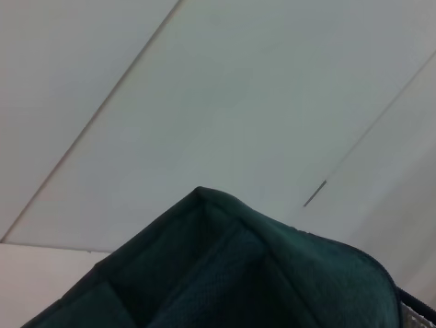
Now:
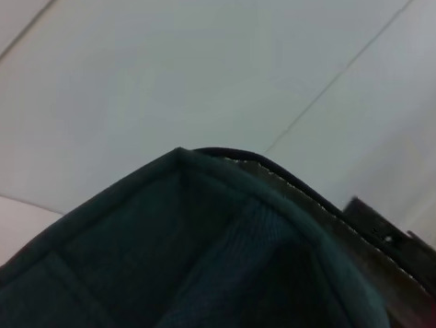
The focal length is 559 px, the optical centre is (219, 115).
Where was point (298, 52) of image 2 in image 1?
[362, 74]
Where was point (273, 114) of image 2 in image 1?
[340, 135]
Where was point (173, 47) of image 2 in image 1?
[235, 97]
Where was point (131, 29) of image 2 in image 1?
[192, 91]
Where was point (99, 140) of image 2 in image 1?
[171, 192]
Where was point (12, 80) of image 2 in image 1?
[85, 159]
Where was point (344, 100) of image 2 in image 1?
[414, 107]
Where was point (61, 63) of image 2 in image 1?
[128, 134]
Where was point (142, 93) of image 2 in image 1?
[208, 144]
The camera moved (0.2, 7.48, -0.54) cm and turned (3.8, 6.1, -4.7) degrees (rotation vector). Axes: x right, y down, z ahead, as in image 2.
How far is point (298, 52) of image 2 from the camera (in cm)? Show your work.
Match in image 1: (362, 74)
Lens distortion: small
Corrected for the turn = (362, 74) rotated by (-3.8, -6.1, 4.7) degrees = (301, 121)
Parallax in y = 121 - 52 = 69 px
Pixels from centre = 121 - 115 = 6 px
Depth = (focal length * move down - pixels from centre * move ahead) / parallax = (559 * 7.48 - 6 * (-0.54)) / 69 = (4181.32 - (-3.24)) / 69 = 4184.56 / 69 = 60.6 cm
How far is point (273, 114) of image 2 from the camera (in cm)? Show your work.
Match in image 1: (340, 135)
Lens distortion: small
Corrected for the turn = (340, 135) rotated by (-3.8, -6.1, 4.7) degrees = (276, 179)
Parallax in y = 179 - 114 = 65 px
Pixels from centre = 179 - 115 = 64 px
Depth = (focal length * move down - pixels from centre * move ahead) / parallax = (559 * 7.48 - 64 * (-0.54)) / 65 = (4181.32 - (-34.56)) / 65 = 4215.88 / 65 = 64.9 cm
